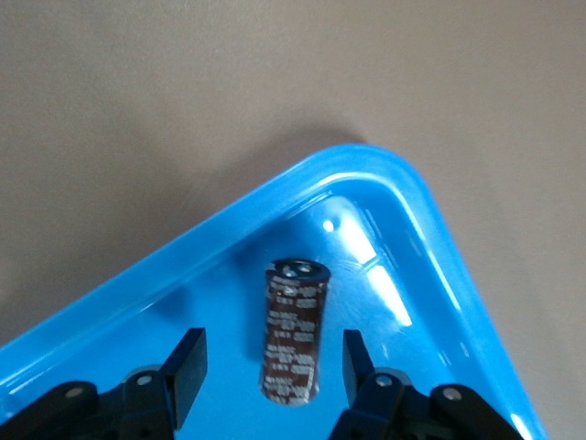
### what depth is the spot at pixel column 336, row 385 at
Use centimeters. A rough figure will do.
19 centimeters

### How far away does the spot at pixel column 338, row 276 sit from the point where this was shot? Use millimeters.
178 millimeters

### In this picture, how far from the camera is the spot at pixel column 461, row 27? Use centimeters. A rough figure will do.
16 centimeters

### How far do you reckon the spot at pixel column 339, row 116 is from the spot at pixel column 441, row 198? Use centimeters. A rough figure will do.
7 centimeters

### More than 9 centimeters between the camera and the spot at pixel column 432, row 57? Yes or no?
yes

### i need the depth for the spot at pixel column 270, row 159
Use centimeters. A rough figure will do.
16 centimeters

